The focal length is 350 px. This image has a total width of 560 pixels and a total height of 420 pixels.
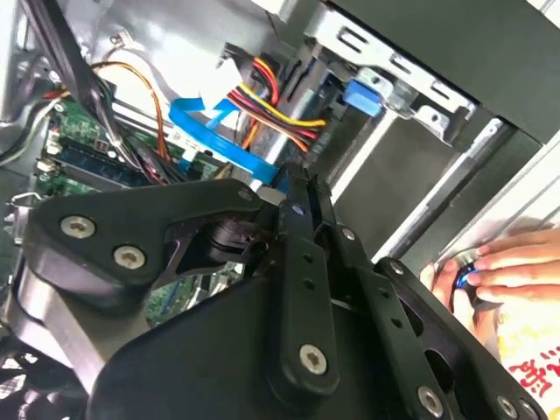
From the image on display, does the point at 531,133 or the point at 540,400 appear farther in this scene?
the point at 540,400

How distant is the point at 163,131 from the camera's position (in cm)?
27.6

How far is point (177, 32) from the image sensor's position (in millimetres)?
276

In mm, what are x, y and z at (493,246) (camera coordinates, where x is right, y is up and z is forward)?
(254, -45, 405)

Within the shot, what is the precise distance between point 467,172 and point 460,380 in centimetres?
11.1

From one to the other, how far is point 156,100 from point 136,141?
0.045 m

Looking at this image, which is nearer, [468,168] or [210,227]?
[210,227]

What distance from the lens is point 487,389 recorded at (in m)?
0.079

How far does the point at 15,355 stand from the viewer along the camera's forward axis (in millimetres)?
329

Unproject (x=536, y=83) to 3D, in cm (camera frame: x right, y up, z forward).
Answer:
(10.7, 5.2, 14.3)

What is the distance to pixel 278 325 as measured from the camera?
6.8 cm

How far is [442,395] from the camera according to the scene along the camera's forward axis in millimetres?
68

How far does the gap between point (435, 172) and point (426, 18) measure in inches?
3.48

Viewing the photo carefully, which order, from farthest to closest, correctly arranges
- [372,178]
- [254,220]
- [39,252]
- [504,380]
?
[372,178] → [254,220] → [504,380] → [39,252]

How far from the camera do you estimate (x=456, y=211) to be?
174mm

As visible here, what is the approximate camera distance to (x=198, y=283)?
12.69 inches

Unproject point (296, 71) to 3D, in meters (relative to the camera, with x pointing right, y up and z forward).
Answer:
(0.011, 0.083, 0.209)

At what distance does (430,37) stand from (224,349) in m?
0.131

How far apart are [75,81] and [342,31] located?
0.139 metres

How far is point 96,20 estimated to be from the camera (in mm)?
216

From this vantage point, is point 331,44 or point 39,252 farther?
point 331,44

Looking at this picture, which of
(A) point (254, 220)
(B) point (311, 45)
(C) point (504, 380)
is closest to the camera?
(C) point (504, 380)

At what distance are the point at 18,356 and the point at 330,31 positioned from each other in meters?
0.395
